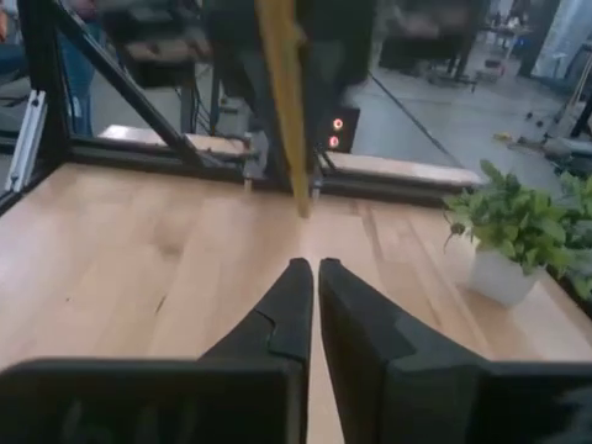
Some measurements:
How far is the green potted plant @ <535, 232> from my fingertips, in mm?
370 mm.
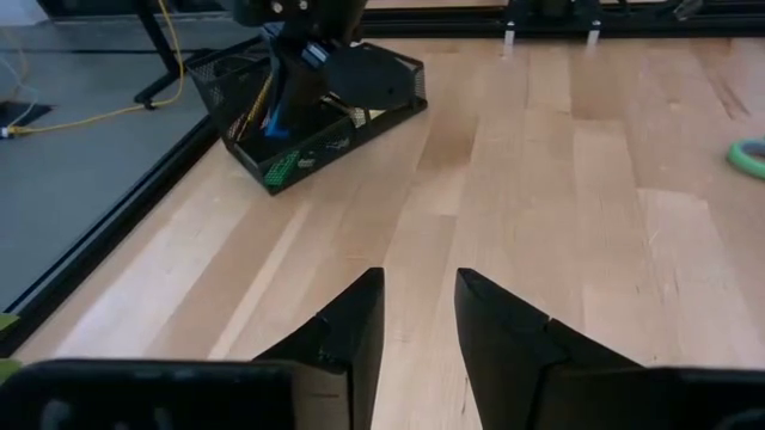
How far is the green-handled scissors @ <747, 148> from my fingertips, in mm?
376 mm.
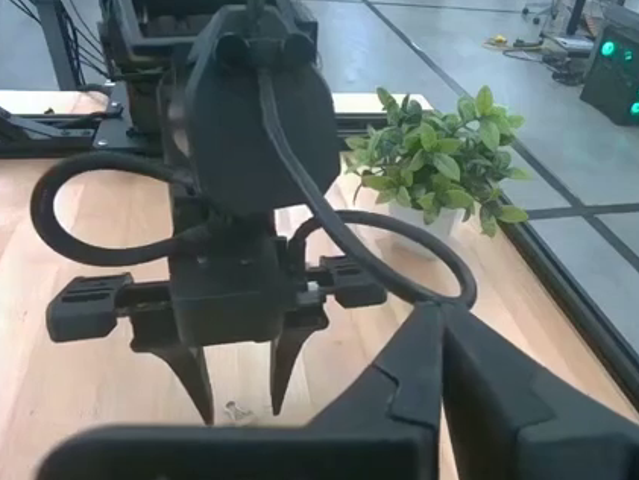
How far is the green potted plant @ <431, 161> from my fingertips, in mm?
301 mm.
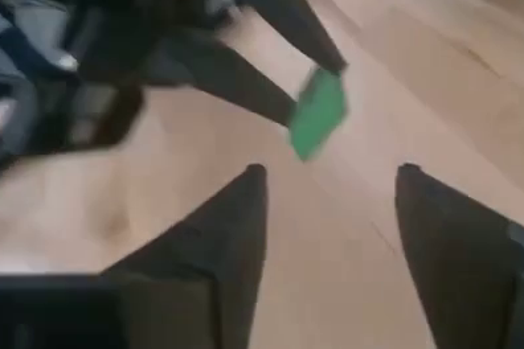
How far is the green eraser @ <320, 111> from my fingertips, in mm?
27 mm.
